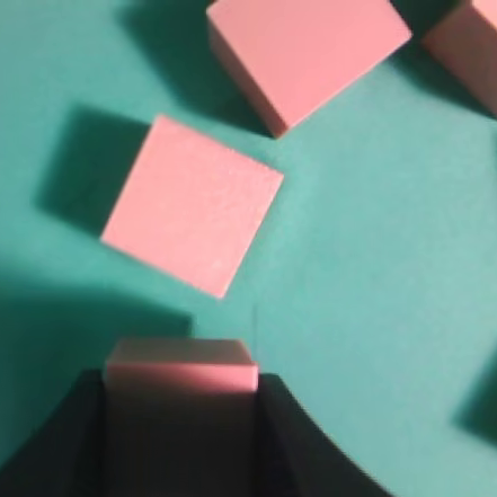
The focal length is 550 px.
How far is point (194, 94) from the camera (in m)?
0.146
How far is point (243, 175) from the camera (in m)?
0.118
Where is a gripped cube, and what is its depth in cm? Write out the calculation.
Position in the image: (180, 393)
Opposite edges: (106, 426), (253, 428)
Apparent size = sqrt((253 - 106)**2 + (428 - 426)**2) = 147 px
Real size ~ 2.8 cm
Distance = focal length * real size / apparent size = 550 * 2.8 / 147 = 10.5 cm
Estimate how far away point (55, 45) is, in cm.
14.8
